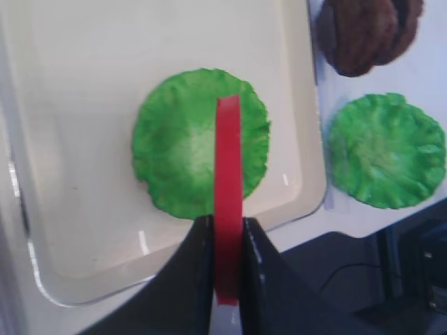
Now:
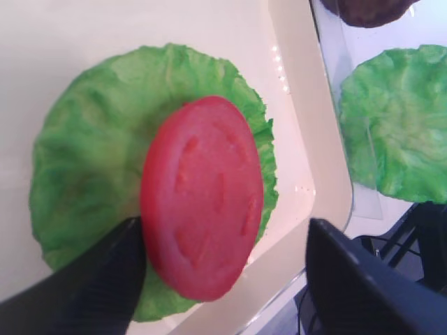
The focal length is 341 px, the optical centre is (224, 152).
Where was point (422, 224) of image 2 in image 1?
[405, 245]
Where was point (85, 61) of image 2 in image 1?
[170, 71]
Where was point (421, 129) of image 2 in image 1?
[384, 152]
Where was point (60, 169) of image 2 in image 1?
[150, 120]
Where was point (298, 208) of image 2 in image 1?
[287, 192]
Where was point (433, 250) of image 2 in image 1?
[411, 269]
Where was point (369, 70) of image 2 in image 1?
[354, 107]
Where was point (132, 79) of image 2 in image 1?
[192, 83]
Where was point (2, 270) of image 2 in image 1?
[111, 168]
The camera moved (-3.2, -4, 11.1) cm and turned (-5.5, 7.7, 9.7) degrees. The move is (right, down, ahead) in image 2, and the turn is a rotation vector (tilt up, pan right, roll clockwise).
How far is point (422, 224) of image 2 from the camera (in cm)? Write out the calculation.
Same point in image 1: (405, 245)
Lens distortion: small
Corrected for the turn = (405, 245) rotated by (5.5, -7.7, -9.7) degrees = (357, 181)
Parallax in x = 357 - 422 = -65 px
Pixels from centre = 357 - 224 = 133 px
Depth = (focal length * move right - pixels from centre * move ahead) / parallax = (341 * (-3.2) - 133 * 11.1) / (-65) = (-1091.2 - 1476.3) / (-65) = -2567.5 / (-65) = 39.5 cm
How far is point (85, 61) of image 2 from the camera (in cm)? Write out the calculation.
Same point in image 1: (170, 71)
Lens distortion: small
Corrected for the turn = (170, 71) rotated by (5.5, -7.7, -9.7) degrees = (103, 47)
Parallax in x = 103 - 85 = 18 px
Pixels from centre = 103 - 224 = -121 px
Depth = (focal length * move right - pixels from centre * move ahead) / parallax = (341 * (-3.2) - (-121) * 11.1) / 18 = (-1091.2 - (-1343.1)) / 18 = 251.9 / 18 = 14.0 cm
